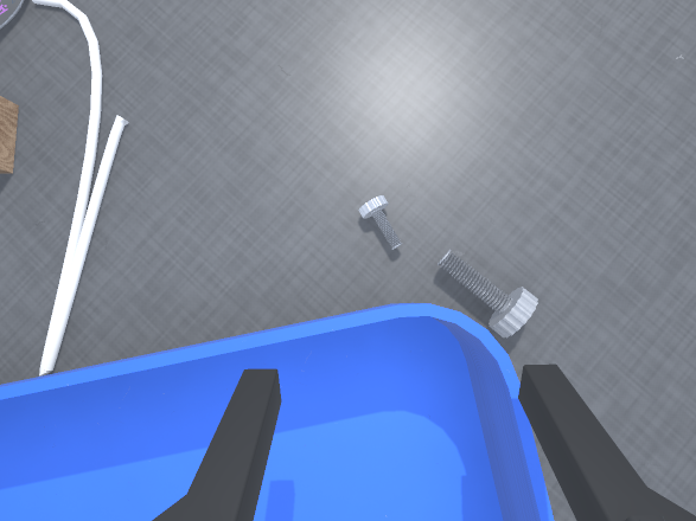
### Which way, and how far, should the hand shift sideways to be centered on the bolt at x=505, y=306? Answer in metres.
0.055 meters right

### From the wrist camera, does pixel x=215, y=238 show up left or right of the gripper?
left

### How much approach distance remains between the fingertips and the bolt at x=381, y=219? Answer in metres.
about 0.097 meters

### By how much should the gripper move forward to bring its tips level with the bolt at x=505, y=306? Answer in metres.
about 0.069 meters

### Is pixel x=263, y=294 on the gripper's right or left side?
left

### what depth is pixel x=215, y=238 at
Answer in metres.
about 0.217 meters

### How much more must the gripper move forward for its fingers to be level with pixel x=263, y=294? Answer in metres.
about 0.090 meters

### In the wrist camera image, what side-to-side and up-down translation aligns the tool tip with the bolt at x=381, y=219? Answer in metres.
0.001 meters left / 0.016 meters up

